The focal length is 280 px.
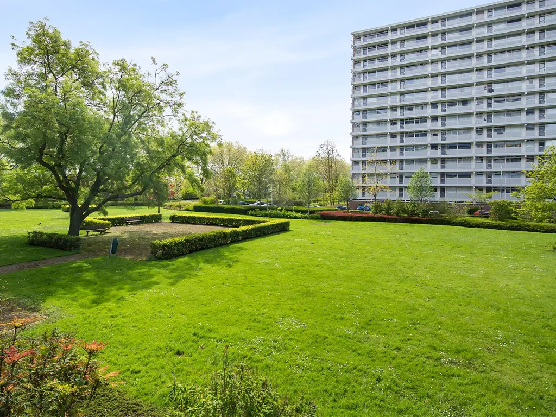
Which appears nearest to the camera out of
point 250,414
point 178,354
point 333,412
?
point 250,414

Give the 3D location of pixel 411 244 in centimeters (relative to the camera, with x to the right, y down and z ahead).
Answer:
(810, 219, 1717)

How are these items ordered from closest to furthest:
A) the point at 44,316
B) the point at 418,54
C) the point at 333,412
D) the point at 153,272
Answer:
the point at 333,412, the point at 44,316, the point at 153,272, the point at 418,54

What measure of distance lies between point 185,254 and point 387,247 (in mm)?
11017

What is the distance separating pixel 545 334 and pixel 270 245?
12.1 meters

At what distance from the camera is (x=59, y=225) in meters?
24.1

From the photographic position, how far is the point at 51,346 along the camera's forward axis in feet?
13.0

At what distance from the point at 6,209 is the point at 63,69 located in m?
32.7

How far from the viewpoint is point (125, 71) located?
687 inches

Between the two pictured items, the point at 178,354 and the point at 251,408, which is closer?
the point at 251,408

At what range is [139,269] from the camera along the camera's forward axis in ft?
37.6

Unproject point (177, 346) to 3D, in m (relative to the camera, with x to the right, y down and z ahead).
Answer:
(-2.04, 2.79, 5.72)

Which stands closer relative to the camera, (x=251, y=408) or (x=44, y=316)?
(x=251, y=408)

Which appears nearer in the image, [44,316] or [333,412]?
[333,412]

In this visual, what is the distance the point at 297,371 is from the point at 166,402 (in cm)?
215

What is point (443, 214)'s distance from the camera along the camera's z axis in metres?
31.0

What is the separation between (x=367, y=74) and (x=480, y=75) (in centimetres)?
1912

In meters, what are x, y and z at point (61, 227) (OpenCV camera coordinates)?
(-17.46, 1.51, 22.81)

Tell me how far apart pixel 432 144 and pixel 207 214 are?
41850mm

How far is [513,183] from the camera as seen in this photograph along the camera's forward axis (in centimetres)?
4544

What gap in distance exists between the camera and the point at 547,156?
684 inches

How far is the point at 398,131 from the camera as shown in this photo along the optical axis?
53.3 metres

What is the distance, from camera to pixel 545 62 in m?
44.5
